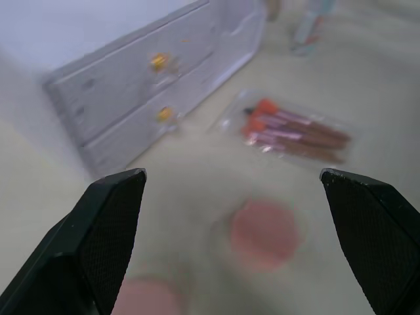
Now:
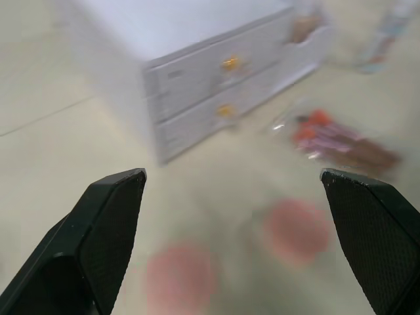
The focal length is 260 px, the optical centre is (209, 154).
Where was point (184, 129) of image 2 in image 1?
[119, 145]
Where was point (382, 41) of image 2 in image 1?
[312, 21]
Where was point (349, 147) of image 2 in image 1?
[301, 134]
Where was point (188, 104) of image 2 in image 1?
[116, 116]
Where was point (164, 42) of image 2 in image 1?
[68, 45]
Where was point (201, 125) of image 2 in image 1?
[140, 136]
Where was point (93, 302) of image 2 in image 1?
on the gripper
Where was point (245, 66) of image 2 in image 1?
[177, 63]
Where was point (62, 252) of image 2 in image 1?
on the gripper
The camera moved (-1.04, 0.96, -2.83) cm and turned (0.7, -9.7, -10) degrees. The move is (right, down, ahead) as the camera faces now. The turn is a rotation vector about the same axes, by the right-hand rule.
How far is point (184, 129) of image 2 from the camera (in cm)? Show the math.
Match in image 1: (119, 145)
Lens distortion: small
Corrected for the turn = (119, 145) rotated by (-0.7, 9.7, 10) degrees = (168, 137)
Shift in x = 168 - 184 = -16 px
Pixels from centre = 168 - 209 = -41 px
Depth = (focal length * move right - pixels from centre * move ahead) / shift = (260 * (-1.04) - (-41) * (-2.83)) / (-16) = (-270.4 - 116.03) / (-16) = -386.43 / (-16) = 24.2 cm
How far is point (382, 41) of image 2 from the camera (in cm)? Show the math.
Match in image 1: (312, 21)
Lens distortion: small
Corrected for the turn = (312, 21) rotated by (-0.7, 9.7, 10) degrees = (390, 38)
Shift in x = 390 - 382 = 8 px, too small to triangulate
Estimated depth ~ 34.1 cm
